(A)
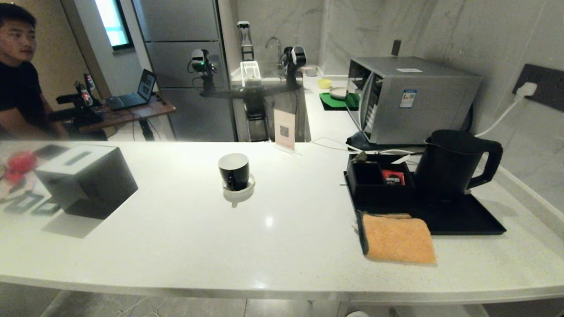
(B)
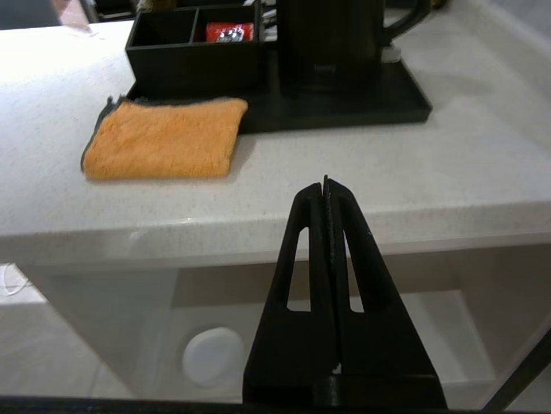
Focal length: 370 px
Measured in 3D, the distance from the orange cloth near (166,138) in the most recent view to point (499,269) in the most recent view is 0.509 meters.
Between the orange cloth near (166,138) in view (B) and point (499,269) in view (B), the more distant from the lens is point (499,269) in view (B).
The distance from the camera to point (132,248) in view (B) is 0.331 meters.
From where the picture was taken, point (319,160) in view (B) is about 0.369 meters away.
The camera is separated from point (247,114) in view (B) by 0.431 meters.
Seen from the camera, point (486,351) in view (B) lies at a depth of 0.586 meters.
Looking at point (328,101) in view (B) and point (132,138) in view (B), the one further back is point (328,101) in view (B).
